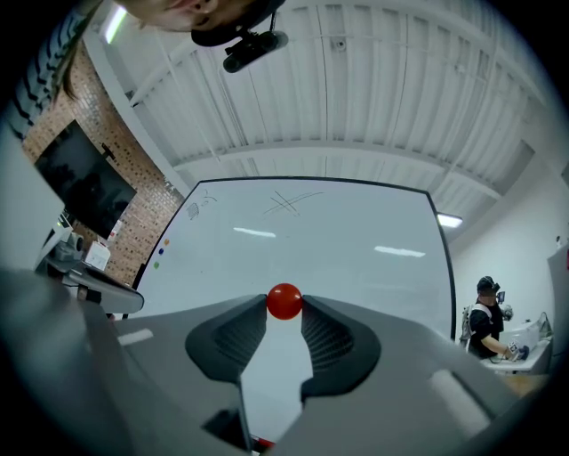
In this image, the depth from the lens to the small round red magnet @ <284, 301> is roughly 105 mm.
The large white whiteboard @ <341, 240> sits 380 mm from the camera.
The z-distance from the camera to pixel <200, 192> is 663 mm.
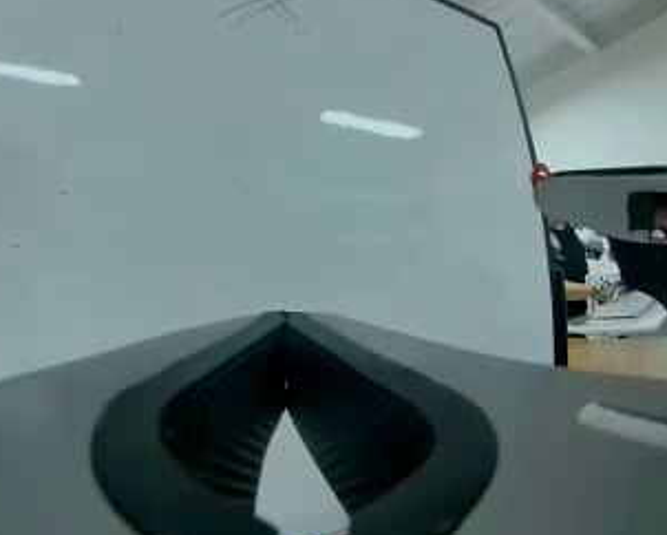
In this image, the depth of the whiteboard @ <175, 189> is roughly 324 mm.
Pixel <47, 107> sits 247 mm from the camera.
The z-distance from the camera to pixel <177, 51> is 313 mm.
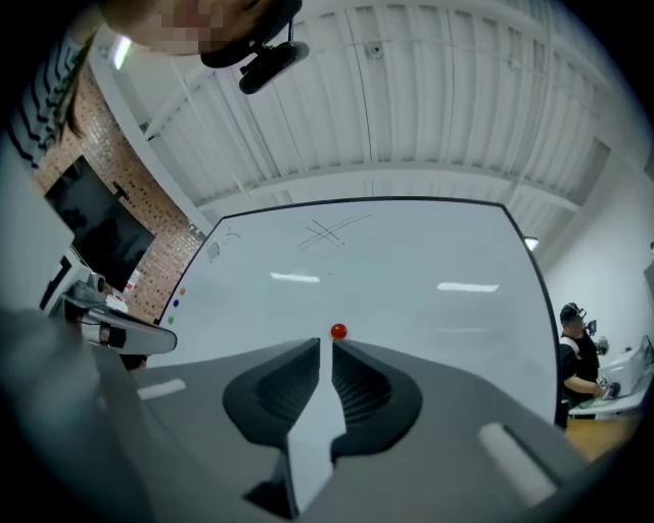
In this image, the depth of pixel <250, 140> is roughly 1360 mm.
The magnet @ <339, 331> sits 272 mm from the camera.
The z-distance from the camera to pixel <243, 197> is 1836 mm.
